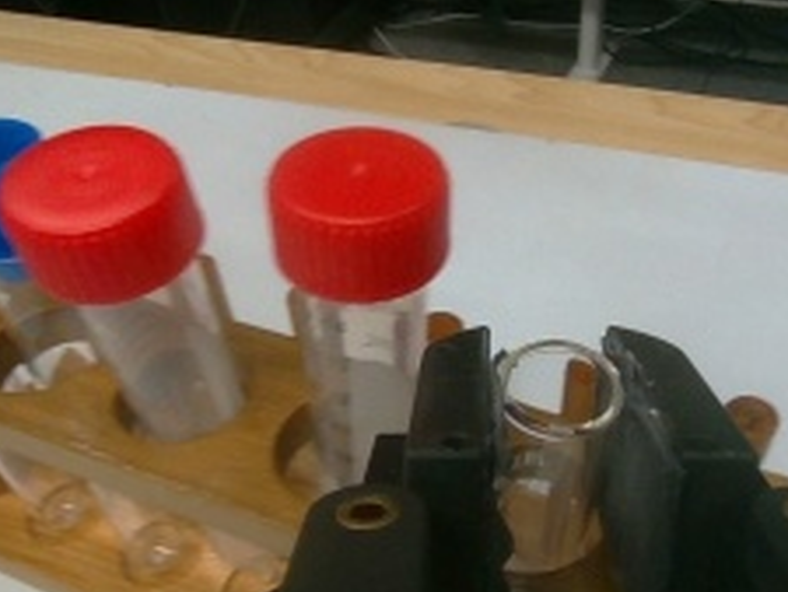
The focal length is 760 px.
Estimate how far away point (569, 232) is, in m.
0.29
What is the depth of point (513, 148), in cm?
33.3
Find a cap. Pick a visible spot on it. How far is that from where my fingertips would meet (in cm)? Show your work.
Where the fingertips would meet: at (531, 414), depth ≈ 11.2 cm
Cap: at (355, 187), depth ≈ 8.3 cm
Ahead = object depth - fingertip depth = 8.3 - 11.2 = -2.9 cm
Right of the fingertips ≈ -2.2 cm
Down from the fingertips ≈ -2.7 cm
Distance = √(ahead² + right² + down²) = √((-2.9)² + (-2.2)² + (-2.7)²) = 4.5 cm
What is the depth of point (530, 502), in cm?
8.7
